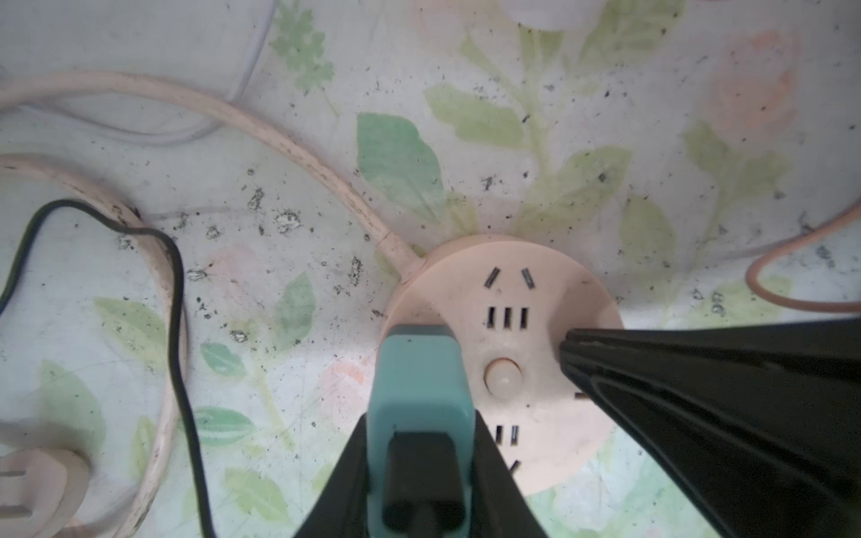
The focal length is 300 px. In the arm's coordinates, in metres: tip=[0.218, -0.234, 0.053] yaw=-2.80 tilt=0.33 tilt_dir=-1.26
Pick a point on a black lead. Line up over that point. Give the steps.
Black lead: pixel (174, 310)
Spot straight below the gripper: (416, 356)
Error right in the picture ≈ -0.109 m
Error up in the picture ≈ 0.024 m
Picture right, in the arm's axes = (cos(yaw), sin(yaw)) = (cos(-2.80), sin(-2.80)) = (-0.942, -0.335)
Picture up, in the arm's axes = (-sin(yaw), cos(yaw)) = (0.335, -0.942)
Move = error right × picture right + error up × picture up = -0.109 × (-0.942, -0.335) + 0.024 × (0.335, -0.942) = (0.111, 0.014) m
Goal = tip + move = (0.218, -0.234) + (0.111, 0.014) = (0.329, -0.220) m
Distance to move = √(0.111² + 0.014²) = 0.112 m
Lined up to begin with (within 0.02 m)? 0.112 ≥ 0.02, so no
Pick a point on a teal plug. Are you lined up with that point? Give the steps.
Teal plug: pixel (420, 368)
Spot straight below the gripper: (416, 356)
Error right in the picture ≈ 0.001 m
Error up in the picture ≈ 0.025 m (as if seen from straight overhead; perspective puts the point's pixel below the landing spot)
Picture right, in the arm's axes = (cos(yaw), sin(yaw)) = (cos(-2.80), sin(-2.80)) = (-0.942, -0.335)
Picture up, in the arm's axes = (-sin(yaw), cos(yaw)) = (0.335, -0.942)
Move = error right × picture right + error up × picture up = 0.001 × (-0.942, -0.335) + 0.025 × (0.335, -0.942) = (0.007, -0.024) m
Goal = tip + move = (0.218, -0.234) + (0.007, -0.024) = (0.225, -0.258) m
Distance to move = √(0.007² + (-0.024)²) = 0.025 m
Lined up (within 0.02 m)? 0.025 ≥ 0.02, so no
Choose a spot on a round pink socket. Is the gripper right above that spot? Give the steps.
Round pink socket: pixel (512, 288)
Spot straight below the gripper: (416, 356)
Error right in the picture ≈ 0.037 m
Error up in the picture ≈ 0.038 m
Picture right, in the arm's axes = (cos(yaw), sin(yaw)) = (cos(-2.80), sin(-2.80)) = (-0.942, -0.335)
Picture up, in the arm's axes = (-sin(yaw), cos(yaw)) = (0.335, -0.942)
Move = error right × picture right + error up × picture up = 0.037 × (-0.942, -0.335) + 0.038 × (0.335, -0.942) = (-0.022, -0.048) m
Goal = tip + move = (0.218, -0.234) + (-0.022, -0.048) = (0.196, -0.282) m
Distance to move = √((-0.022)² + (-0.048)²) = 0.053 m
Lined up (within 0.02 m)? 0.053 ≥ 0.02, so no
